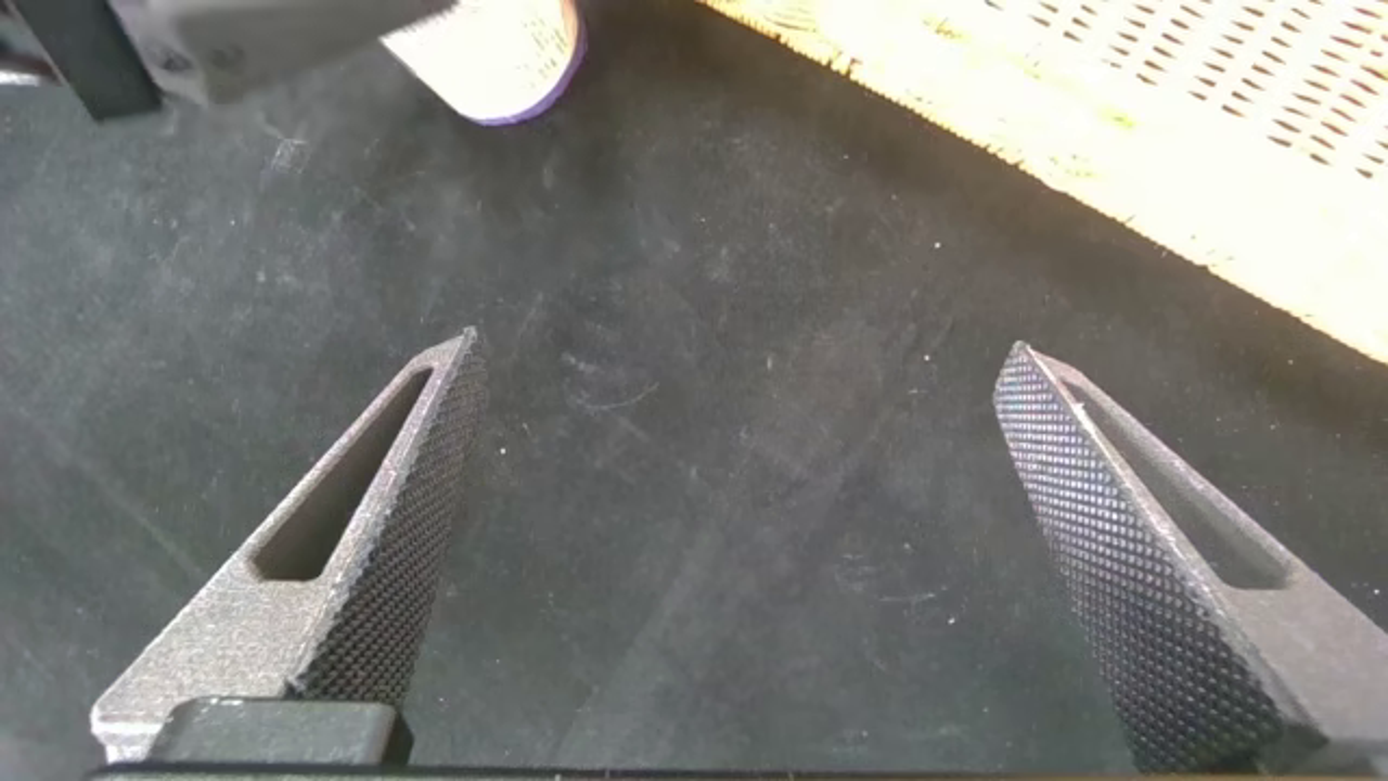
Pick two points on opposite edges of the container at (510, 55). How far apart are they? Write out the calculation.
Physical size ≈ 6.6 cm
Edges: (400, 62), (580, 62)
Apparent size = 580 - 400 = 180 px
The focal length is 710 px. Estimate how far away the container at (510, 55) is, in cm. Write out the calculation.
Depth = focal length * physical size / apparent size = 710 * 6.6 / 180 = 26.0 cm
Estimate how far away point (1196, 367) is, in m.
0.229
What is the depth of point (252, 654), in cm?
7.6
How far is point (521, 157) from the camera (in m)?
0.280
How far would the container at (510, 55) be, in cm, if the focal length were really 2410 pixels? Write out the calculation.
Depth = focal length * physical size / apparent size = 2410 * 6.6 / 180 = 88.4 cm
